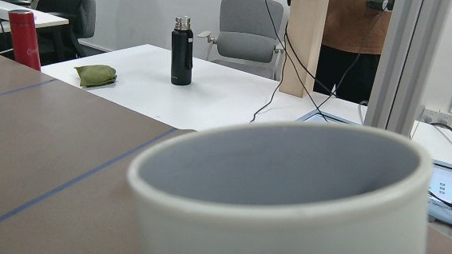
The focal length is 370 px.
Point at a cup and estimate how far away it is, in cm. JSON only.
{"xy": [301, 212], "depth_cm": 8.1}
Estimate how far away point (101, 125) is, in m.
0.752
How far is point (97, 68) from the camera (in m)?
1.227
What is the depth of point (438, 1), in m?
0.428
